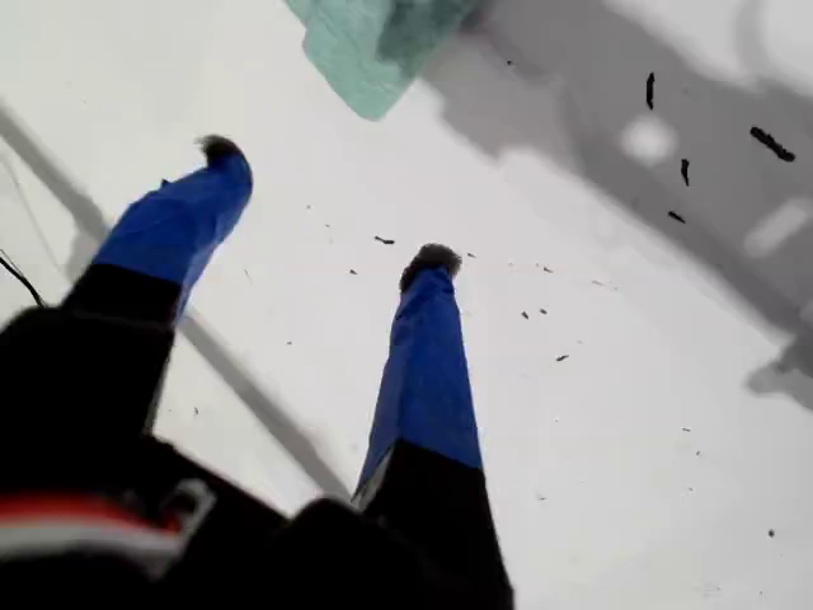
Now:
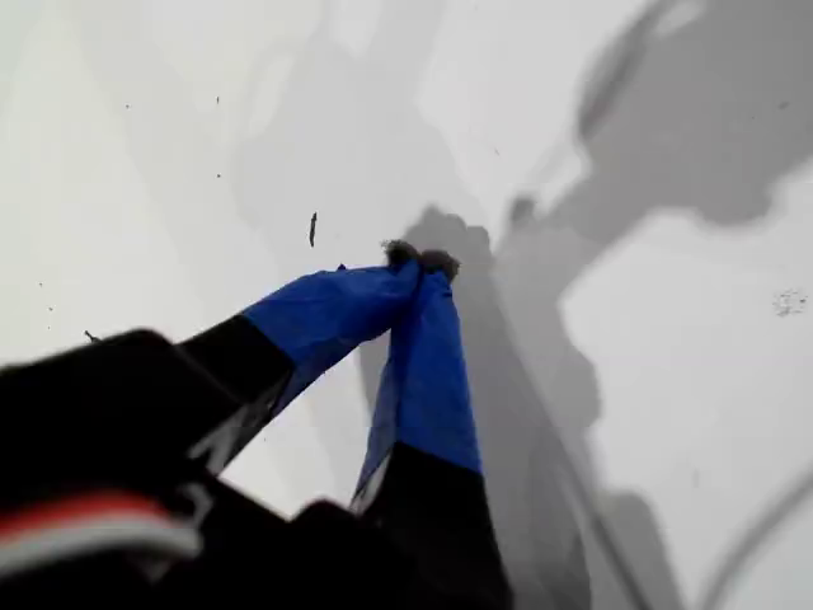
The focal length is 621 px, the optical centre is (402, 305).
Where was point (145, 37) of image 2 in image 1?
out of view
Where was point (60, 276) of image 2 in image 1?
[325, 189]
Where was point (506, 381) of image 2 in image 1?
out of view
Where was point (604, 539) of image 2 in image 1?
out of view
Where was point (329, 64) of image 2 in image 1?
out of view
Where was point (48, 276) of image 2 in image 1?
[311, 193]
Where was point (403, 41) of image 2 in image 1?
out of view
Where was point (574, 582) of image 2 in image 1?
out of view
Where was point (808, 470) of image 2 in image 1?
out of view
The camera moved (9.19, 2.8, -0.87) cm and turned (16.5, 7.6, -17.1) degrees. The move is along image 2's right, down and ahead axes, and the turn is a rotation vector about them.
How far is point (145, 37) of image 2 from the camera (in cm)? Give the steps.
Same point in image 1: out of view, so can't triangulate
Estimated depth ~ 23.9 cm
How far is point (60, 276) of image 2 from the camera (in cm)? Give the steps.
Same point in image 1: (325, 189)
Lens distortion: small
With the camera's turn undone = (325, 189) rotated by (-16.5, -7.6, 17.1) degrees = (254, 336)
Disparity in x = 254 - 60 = 194 px
Pixels from centre = 254 - 402 = -148 px
Depth = (focal length * move right - pixels from centre * move ahead) / disparity = (621 * 9.19 - (-148) * (-0.87)) / 194 = (5706.99 - 128.76) / 194 = 5578.23 / 194 = 28.8 cm
